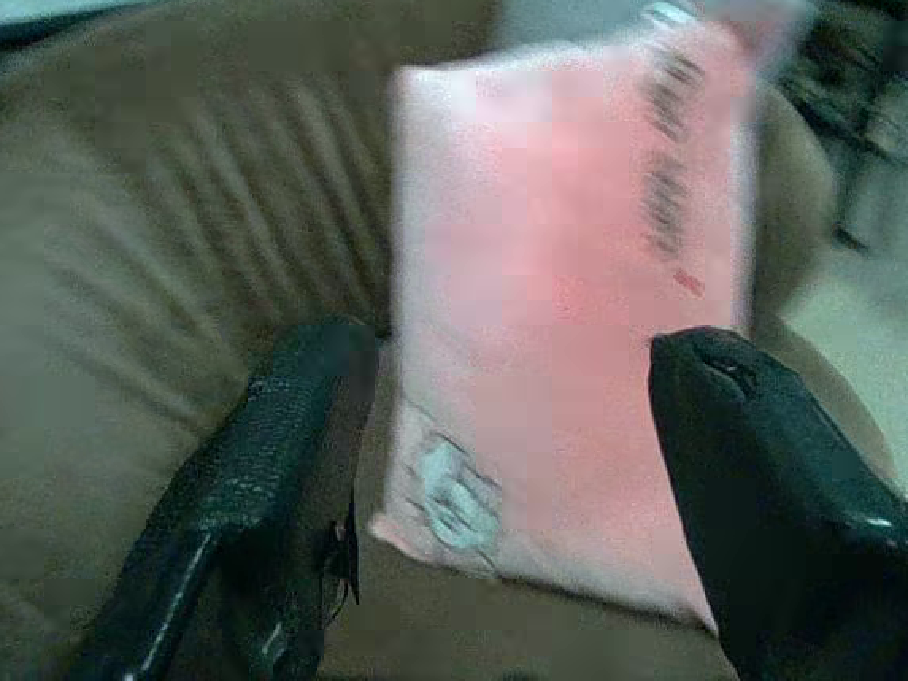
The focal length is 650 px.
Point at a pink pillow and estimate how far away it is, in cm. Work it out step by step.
Location: (562, 284)
Edges: (550, 584), (580, 43)
Span in pixels = √((580 - 550)² + (584 - 43)²) = 542 px
True span ≈ 37.9 cm
Distance from the camera = focal length · true span / span in pixels = 650 · 37.9 / 542 = 45.5 cm
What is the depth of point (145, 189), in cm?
55.5
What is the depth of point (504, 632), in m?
0.460
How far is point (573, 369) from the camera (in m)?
0.426
